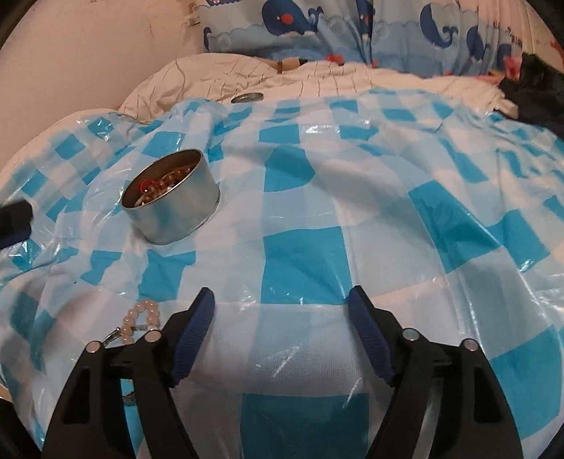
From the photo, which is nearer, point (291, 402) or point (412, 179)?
point (291, 402)

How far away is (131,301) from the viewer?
14.2 centimetres

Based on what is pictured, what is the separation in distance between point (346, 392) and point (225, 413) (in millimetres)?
55

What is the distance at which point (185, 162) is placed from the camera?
233 millimetres

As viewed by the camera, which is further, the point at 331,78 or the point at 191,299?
the point at 331,78

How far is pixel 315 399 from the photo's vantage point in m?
0.076

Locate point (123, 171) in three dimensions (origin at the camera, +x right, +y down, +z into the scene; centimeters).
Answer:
(-22.2, -8.3, 25.1)

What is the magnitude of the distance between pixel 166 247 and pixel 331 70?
84.1 cm

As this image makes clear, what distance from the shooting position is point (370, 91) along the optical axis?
0.417 meters

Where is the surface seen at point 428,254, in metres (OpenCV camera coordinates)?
(0.087, 0.014, 0.114)

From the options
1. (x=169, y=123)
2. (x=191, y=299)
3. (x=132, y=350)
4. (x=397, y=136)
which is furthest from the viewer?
(x=169, y=123)

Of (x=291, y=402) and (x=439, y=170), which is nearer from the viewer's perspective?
(x=291, y=402)

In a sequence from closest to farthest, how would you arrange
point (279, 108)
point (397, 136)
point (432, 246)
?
point (432, 246) → point (397, 136) → point (279, 108)

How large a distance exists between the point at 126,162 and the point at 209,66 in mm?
804

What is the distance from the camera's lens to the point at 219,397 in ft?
0.266

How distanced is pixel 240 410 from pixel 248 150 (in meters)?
0.254

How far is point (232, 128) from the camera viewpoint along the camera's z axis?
37.6cm

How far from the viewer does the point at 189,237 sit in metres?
0.185

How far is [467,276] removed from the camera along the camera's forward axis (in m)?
0.090

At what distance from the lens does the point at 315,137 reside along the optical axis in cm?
27.7

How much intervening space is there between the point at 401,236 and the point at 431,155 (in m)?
0.109

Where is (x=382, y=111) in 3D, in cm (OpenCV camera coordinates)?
(19.0, -22.5, 35.3)

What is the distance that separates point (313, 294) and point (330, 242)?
38 millimetres
